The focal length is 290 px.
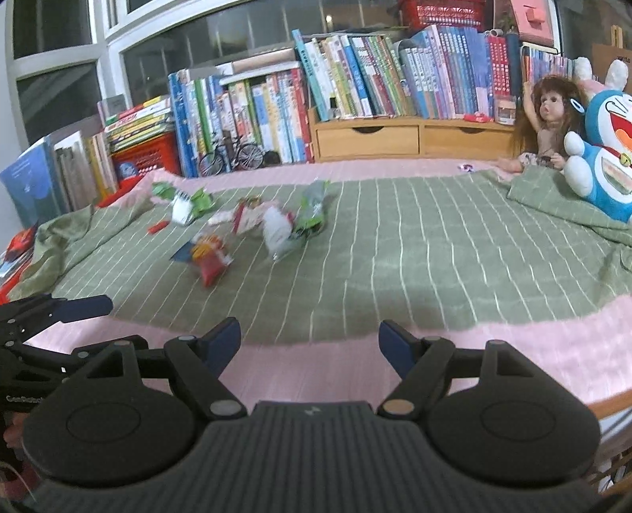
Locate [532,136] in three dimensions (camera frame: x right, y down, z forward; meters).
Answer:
(0.468, -0.256, 0.472)

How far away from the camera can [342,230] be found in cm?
37.7

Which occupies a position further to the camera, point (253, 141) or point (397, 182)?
point (253, 141)

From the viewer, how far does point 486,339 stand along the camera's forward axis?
206 mm

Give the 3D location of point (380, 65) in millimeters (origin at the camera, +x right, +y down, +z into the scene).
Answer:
(153, -447, 576)

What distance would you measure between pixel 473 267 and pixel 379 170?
0.335m

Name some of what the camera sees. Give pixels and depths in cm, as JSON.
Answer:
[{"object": "pink sheet", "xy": [502, 331], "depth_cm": 20.7}]

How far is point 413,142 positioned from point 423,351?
61.6 centimetres

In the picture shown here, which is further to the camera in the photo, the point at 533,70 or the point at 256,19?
the point at 256,19

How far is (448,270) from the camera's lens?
28.3cm

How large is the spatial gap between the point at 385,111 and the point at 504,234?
17.93 inches

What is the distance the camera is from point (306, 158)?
700 mm

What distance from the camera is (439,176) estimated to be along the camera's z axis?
1.644 feet

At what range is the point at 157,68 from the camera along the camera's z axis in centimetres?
82.8

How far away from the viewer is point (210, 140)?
68.3 cm

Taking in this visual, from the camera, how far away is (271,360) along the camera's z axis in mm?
225

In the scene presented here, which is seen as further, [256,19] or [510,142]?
[256,19]

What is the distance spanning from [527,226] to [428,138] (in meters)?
0.351
